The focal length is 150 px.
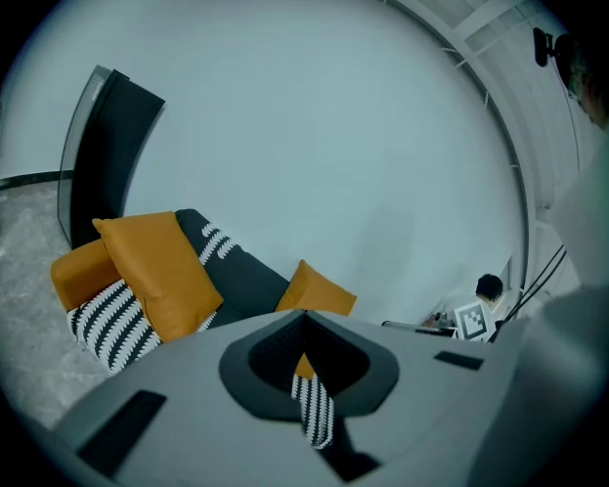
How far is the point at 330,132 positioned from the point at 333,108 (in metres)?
0.132

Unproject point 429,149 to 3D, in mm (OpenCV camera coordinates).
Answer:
(707, -529, 596)

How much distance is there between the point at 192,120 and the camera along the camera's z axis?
0.507m

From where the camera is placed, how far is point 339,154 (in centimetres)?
61.3

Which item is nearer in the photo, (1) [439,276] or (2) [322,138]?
(2) [322,138]

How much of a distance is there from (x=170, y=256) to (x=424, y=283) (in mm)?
1388

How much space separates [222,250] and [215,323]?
0.343 meters

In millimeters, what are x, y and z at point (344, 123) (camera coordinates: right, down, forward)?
(189, -563, 567)

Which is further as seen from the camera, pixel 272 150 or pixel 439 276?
pixel 439 276

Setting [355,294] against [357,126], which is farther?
[355,294]

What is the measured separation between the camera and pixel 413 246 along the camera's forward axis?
758 mm

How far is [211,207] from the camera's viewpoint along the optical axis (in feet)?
2.165

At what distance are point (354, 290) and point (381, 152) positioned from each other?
76.1cm

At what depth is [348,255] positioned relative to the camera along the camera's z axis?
755mm

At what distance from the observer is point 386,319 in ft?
2.939

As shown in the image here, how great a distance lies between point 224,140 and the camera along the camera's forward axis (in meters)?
0.563

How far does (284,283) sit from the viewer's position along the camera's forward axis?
30.06 inches

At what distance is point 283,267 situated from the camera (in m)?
0.763

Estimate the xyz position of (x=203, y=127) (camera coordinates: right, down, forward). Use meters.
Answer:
(-0.499, -0.571, 0.529)

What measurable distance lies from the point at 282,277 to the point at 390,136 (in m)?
0.927

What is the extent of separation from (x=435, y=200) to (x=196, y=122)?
1.373 m
